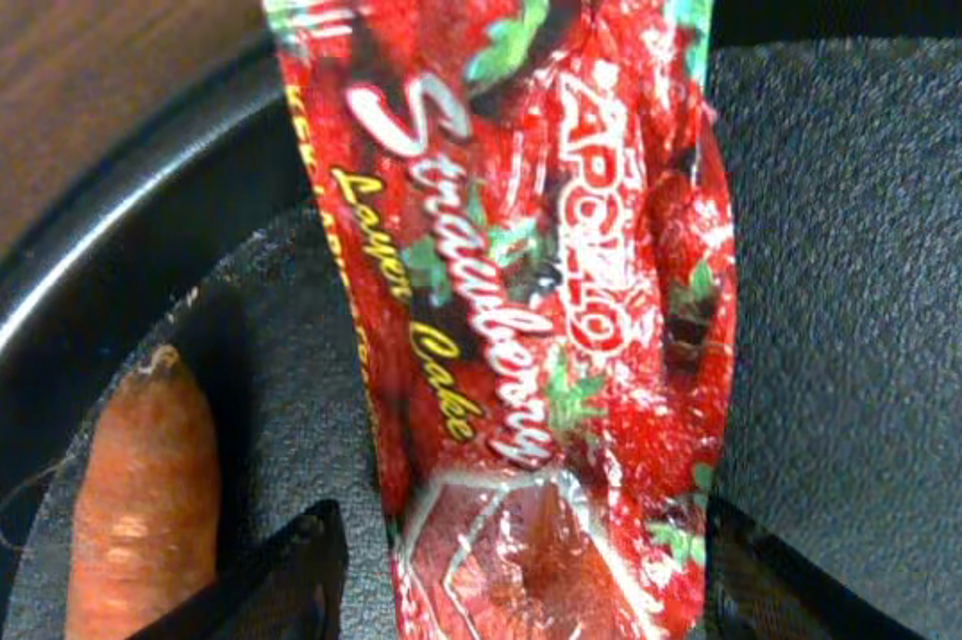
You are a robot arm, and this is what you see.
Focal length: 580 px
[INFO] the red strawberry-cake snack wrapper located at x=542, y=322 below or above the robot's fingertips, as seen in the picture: above
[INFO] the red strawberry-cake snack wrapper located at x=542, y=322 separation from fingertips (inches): 1.6
